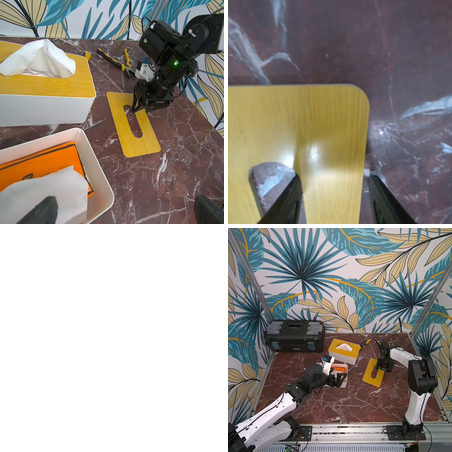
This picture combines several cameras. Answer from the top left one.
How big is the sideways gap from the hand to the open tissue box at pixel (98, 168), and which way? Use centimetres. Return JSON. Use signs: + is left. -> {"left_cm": 4.3}
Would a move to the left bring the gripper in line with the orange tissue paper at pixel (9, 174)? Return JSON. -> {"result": true}
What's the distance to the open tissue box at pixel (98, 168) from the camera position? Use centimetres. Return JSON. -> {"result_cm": 22.7}
